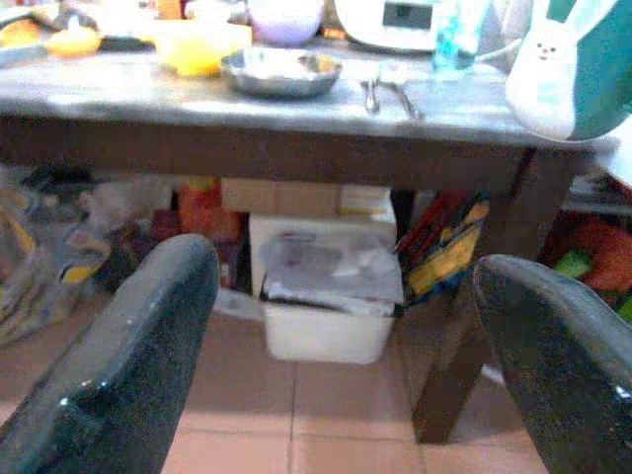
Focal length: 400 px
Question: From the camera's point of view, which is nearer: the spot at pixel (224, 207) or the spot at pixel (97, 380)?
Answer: the spot at pixel (97, 380)

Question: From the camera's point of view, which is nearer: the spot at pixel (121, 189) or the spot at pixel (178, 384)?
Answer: the spot at pixel (178, 384)

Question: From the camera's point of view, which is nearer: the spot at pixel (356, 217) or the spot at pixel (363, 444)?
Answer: the spot at pixel (363, 444)

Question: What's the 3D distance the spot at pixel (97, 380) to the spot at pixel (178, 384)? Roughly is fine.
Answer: 0.02 m

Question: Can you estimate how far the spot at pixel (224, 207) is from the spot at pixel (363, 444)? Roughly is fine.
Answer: 0.64 m

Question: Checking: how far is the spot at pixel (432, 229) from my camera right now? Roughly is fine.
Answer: 1.05 m

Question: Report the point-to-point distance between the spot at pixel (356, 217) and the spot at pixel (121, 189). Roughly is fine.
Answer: 0.62 m

